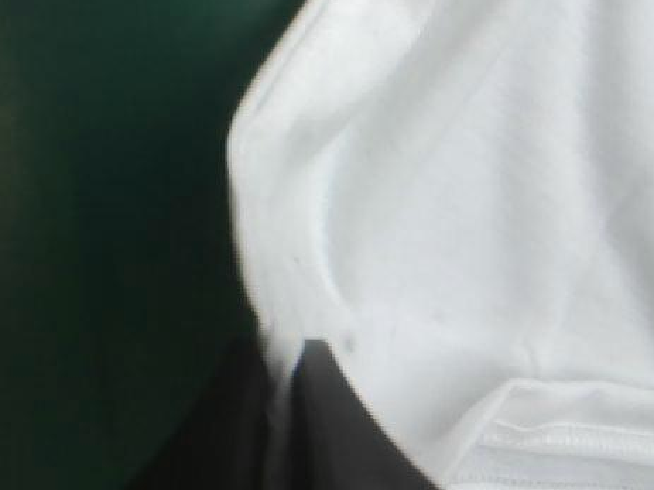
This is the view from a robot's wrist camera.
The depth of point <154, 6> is 13.4 centimetres.
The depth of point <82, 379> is 16.0 centimetres.
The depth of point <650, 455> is 19.0 centimetres.
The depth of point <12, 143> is 13.8 centimetres.
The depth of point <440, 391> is 17.4 centimetres.
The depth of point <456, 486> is 17.9 centimetres.
